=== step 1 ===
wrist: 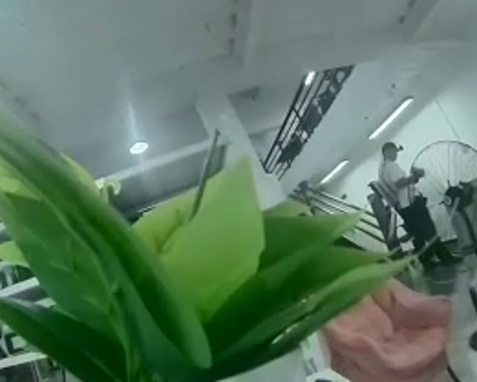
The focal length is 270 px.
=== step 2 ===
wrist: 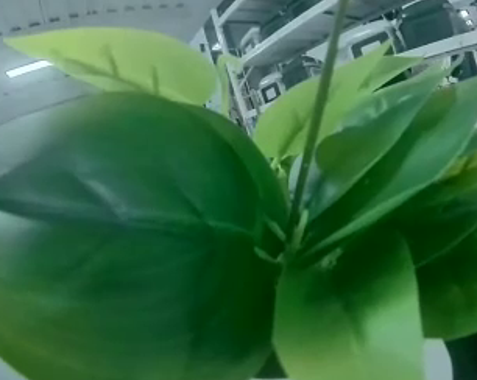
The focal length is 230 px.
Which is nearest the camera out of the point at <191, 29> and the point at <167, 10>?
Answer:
Between the point at <191, 29> and the point at <167, 10>, the lens is nearest to the point at <167, 10>.
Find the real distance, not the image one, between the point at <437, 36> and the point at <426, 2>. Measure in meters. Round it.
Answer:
As the crow flies, the point at <437, 36> to the point at <426, 2> is 0.2 m.
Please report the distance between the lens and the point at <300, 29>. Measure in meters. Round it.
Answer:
From the viewpoint of this photo, the point at <300, 29> is 1.2 m away.
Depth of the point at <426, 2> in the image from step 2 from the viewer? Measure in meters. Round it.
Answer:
Relative to the camera, the point at <426, 2> in the image from step 2 sits at a depth of 0.6 m.
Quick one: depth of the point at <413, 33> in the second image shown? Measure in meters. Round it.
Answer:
Measured from the camera, the point at <413, 33> in the second image shown is 0.7 m away.
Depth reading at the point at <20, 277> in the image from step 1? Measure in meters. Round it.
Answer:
The image puts the point at <20, 277> in the image from step 1 at a depth of 1.3 m.
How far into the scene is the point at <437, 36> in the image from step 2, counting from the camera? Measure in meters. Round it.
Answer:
From where the picture was taken, the point at <437, 36> in the image from step 2 is about 0.6 m away.
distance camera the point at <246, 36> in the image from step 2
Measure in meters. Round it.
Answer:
The camera is separated from the point at <246, 36> in the image from step 2 by 1.7 m.
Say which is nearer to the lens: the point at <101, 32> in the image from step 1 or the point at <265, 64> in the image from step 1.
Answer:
Of the two, the point at <101, 32> in the image from step 1 and the point at <265, 64> in the image from step 1, the one nearest the camera is the point at <101, 32> in the image from step 1.
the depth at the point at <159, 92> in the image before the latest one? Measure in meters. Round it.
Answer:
Measured from the camera, the point at <159, 92> in the image before the latest one is 2.4 m away.
